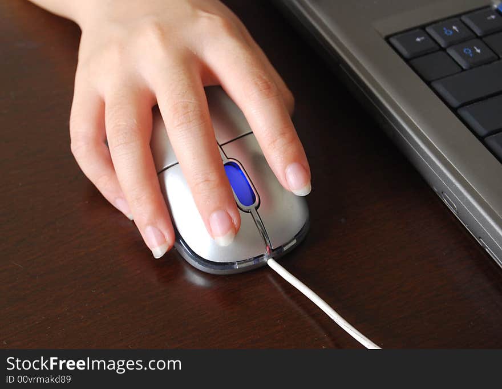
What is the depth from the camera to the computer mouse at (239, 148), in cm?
54.0
